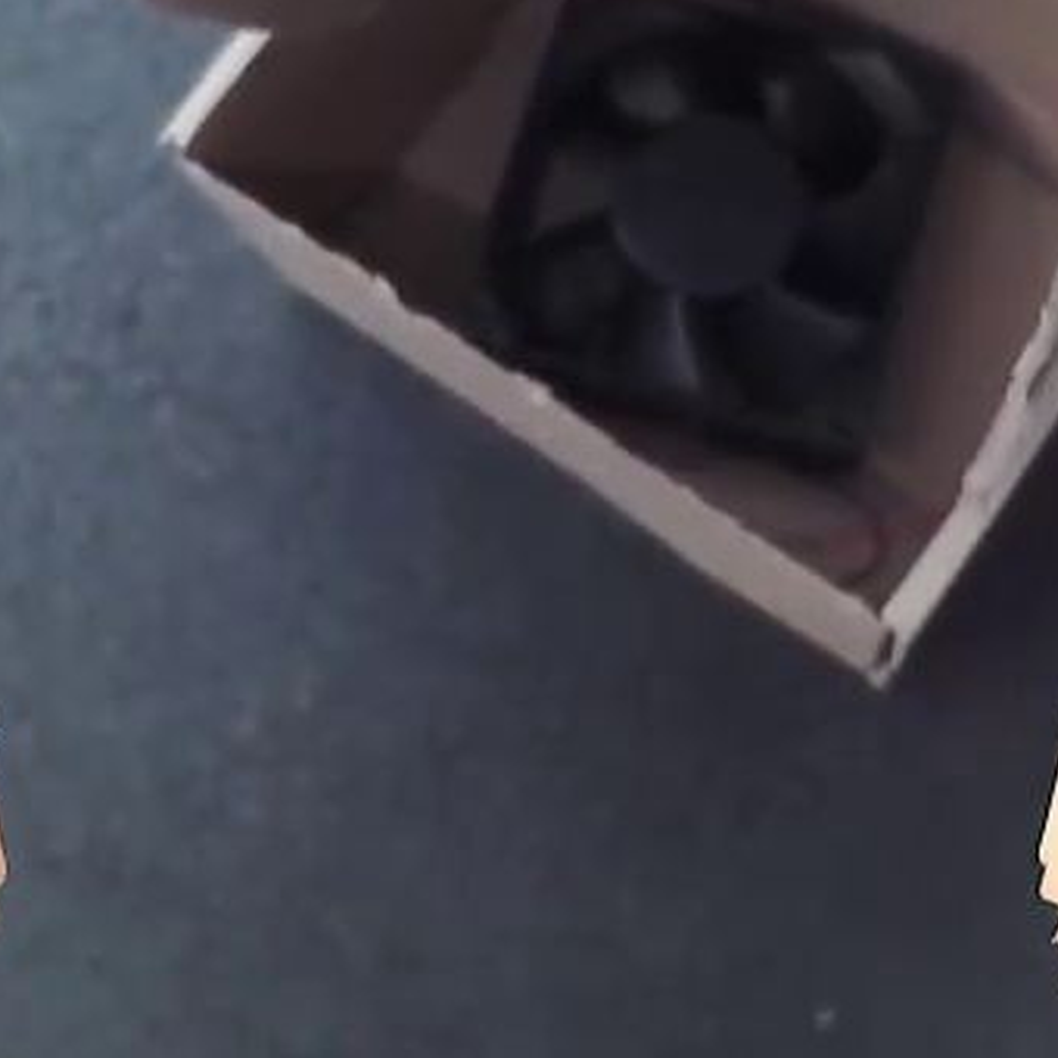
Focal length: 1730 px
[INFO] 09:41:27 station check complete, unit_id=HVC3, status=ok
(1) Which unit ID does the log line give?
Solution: The unit ID in the log line is HVC3.
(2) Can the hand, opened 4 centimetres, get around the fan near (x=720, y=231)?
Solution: no
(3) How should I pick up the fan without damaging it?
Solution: By its outer frame, not the blades or wires.
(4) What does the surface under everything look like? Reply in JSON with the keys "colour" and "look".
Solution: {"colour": "dark blue-grey", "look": "flat and slightly mottled"}
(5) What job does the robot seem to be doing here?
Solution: Perhaps packing or unpacking a fan in a box.
